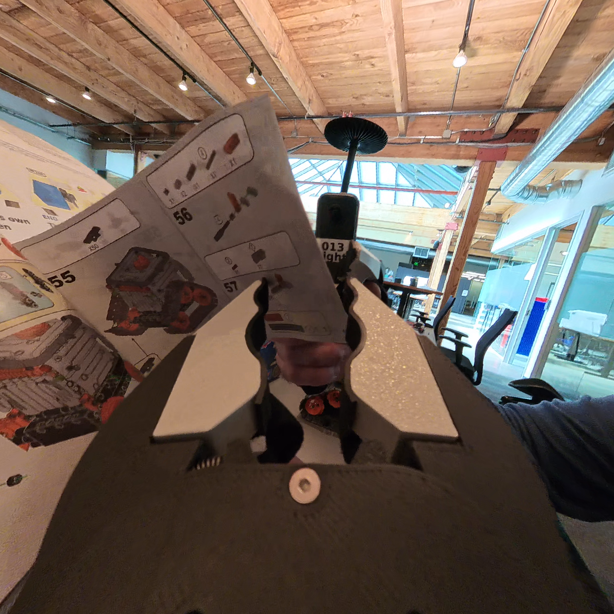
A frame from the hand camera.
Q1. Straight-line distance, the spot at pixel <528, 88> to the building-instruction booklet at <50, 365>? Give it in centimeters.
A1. 403.8 cm.

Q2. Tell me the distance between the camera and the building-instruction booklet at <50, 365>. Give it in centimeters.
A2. 10.9 cm.

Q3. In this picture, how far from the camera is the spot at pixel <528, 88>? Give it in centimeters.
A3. 257.1 cm.

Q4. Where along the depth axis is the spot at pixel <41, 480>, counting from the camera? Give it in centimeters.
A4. 9.2 cm.

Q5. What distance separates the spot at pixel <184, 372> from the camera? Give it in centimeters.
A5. 7.8 cm.

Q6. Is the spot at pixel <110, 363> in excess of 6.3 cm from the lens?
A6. Yep.

